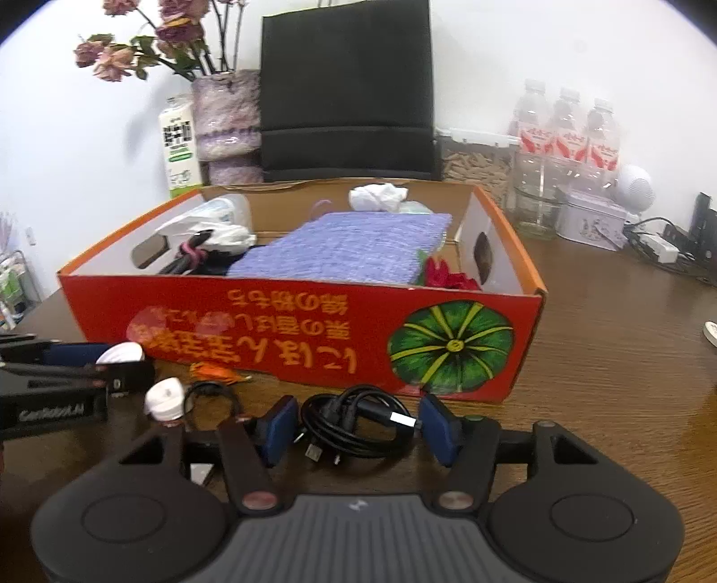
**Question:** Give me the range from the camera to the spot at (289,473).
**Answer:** 143 mm

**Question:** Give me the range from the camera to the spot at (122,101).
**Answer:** 518 mm

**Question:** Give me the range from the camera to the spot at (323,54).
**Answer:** 345 mm

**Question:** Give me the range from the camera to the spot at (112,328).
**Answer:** 196 mm

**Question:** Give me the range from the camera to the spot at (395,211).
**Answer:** 233 mm

